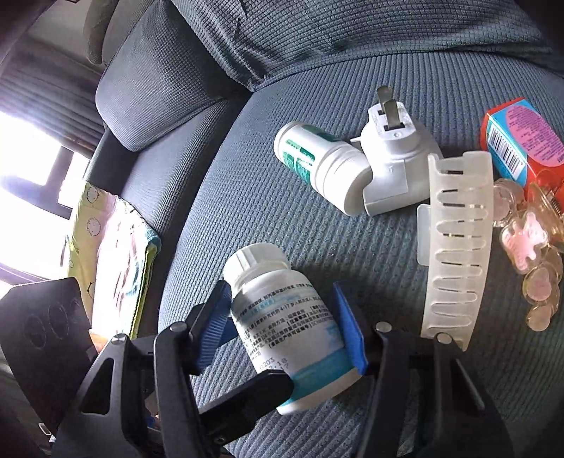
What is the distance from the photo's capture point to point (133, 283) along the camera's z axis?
307 millimetres

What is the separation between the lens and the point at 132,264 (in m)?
0.33

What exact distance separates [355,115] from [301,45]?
0.15m

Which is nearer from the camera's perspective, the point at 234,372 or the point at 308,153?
the point at 308,153

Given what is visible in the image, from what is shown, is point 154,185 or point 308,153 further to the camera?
point 154,185

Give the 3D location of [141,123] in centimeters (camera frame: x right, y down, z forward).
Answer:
(-40.1, -30.2, 45.7)

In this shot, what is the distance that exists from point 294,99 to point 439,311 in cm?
26.2

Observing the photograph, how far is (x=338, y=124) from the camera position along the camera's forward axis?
17.4 cm

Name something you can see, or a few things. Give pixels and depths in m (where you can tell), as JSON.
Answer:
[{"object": "white plug adapter", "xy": [392, 158], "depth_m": 0.089}, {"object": "pink clip", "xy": [524, 239]}, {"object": "small green-labelled bottle", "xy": [317, 162], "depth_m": 0.123}, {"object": "red box", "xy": [518, 141]}, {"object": "large white pill bottle", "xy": [286, 328], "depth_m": 0.087}]

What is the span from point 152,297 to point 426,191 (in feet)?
1.24

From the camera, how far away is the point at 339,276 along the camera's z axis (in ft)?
0.43

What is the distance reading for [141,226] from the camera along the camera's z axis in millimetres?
339

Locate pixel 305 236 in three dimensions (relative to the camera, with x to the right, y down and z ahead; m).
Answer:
(0.016, 0.005, 0.155)

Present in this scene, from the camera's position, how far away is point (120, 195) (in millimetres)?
678

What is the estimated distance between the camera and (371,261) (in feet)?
0.40

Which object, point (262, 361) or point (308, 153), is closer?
point (262, 361)

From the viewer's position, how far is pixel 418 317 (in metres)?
0.09

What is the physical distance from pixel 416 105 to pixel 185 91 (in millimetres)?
411
